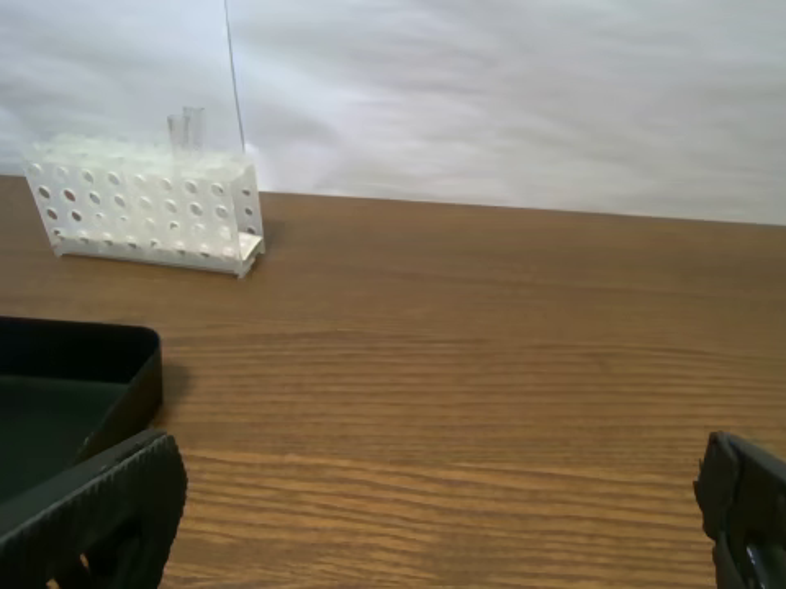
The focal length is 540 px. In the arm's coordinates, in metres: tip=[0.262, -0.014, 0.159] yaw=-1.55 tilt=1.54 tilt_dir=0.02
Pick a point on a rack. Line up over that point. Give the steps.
Rack: at (148, 206)
Going straight down, the gripper lands: below the image
Error right in the image ≈ -0.242 m
Error up in the image ≈ 0.345 m
Image right, in the arm's axes = (cos(yaw), sin(yaw)) = (cos(-1.55), sin(-1.55)) = (0.021, -1.000)
Image up, in the arm's axes = (-sin(yaw), cos(yaw)) = (1.000, 0.021)
Move = error right * image right + error up * image up = -0.242 * (0.021, -1.000) + 0.345 * (1.000, 0.021) = (0.340, 0.249) m
Goal = tip + move = (0.262, -0.014) + (0.340, 0.249) = (0.602, 0.235) m
Distance to move = sqrt(0.340^2 + 0.249^2) = 0.421 m
Lined up before moving (within 0.02 m)? 0.421 >= 0.02, so no
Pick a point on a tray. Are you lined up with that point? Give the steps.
Tray: at (40, 347)
Going straight down, the gripper lands: below the image
Error right in the image ≈ -0.246 m
Error up in the image ≈ 0.197 m
Image right, in the arm's axes = (cos(yaw), sin(yaw)) = (cos(-1.55), sin(-1.55)) = (0.021, -1.000)
Image up, in the arm's axes = (-sin(yaw), cos(yaw)) = (1.000, 0.021)
Move = error right * image right + error up * image up = -0.246 * (0.021, -1.000) + 0.197 * (1.000, 0.021) = (0.192, 0.250) m
Goal = tip + move = (0.262, -0.014) + (0.192, 0.250) = (0.454, 0.236) m
Distance to move = sqrt(0.192^2 + 0.250^2) = 0.315 m
Lined up (within 0.02 m)? 0.315 >= 0.02, so no
